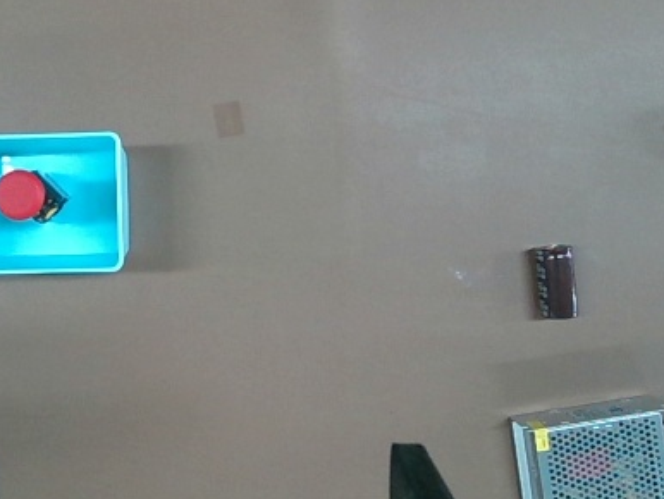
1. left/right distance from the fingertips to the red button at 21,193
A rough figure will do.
That's 156 mm left.
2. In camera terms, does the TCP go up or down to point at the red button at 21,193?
Up, in its own frame.
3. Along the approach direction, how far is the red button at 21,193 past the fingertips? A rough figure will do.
The red button at 21,193: 347 mm.
